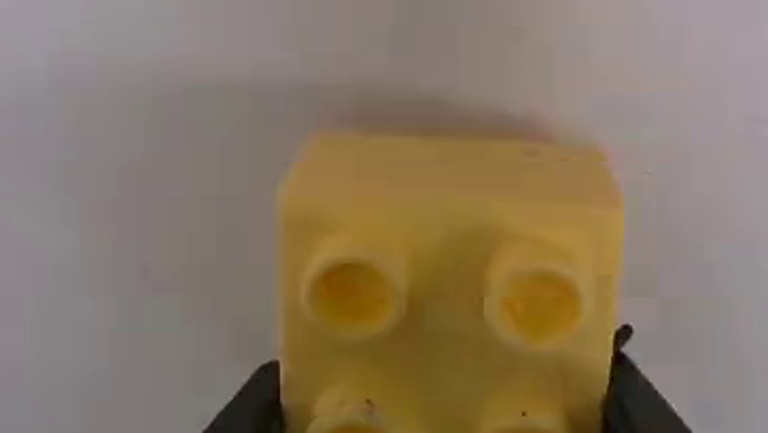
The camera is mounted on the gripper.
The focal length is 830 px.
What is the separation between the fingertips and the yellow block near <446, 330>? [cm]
2.0

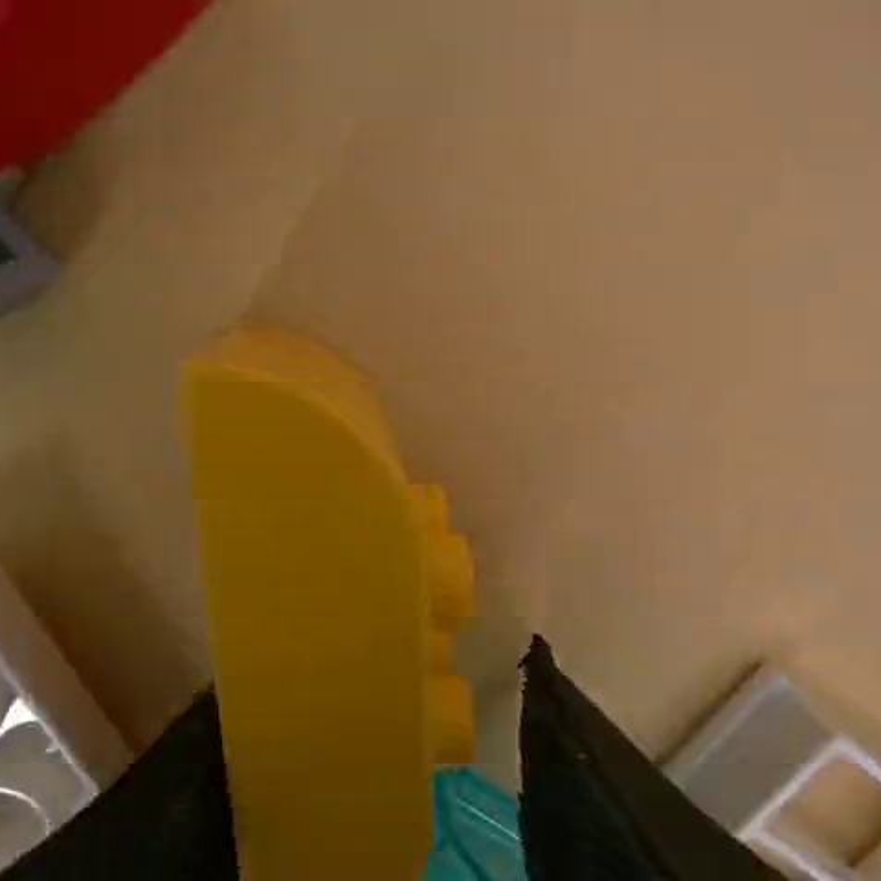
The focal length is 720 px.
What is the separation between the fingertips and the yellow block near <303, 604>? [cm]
3.5

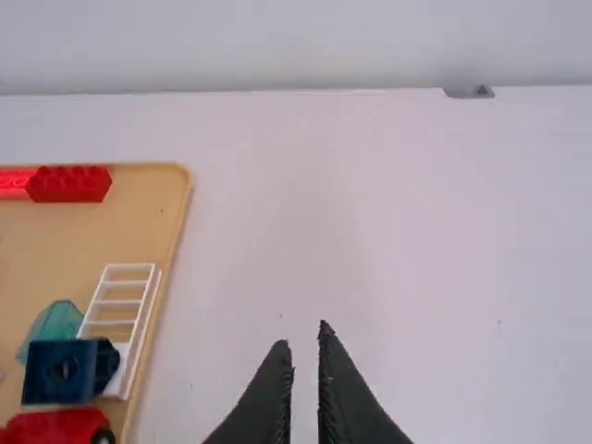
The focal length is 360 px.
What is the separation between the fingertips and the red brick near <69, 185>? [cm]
33.0

